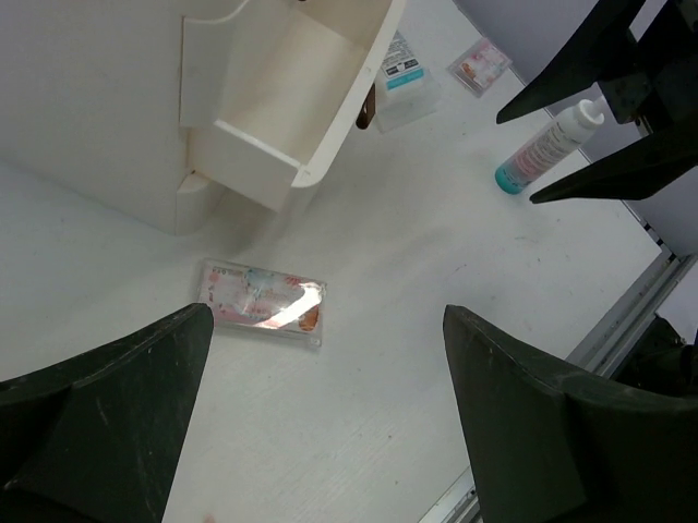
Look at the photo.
larger camera distance pixel (353, 129) or pixel (515, 477)	pixel (353, 129)
more distant: pixel (695, 302) or pixel (339, 243)	pixel (695, 302)
the white-and-blue bottle at (545, 147) depth estimate (inches)	19.5
pixel (335, 263) z distance from camera (inches)	17.2
depth to pixel (221, 381) (inches)	14.0
depth at pixel (197, 290) (inches)	14.8
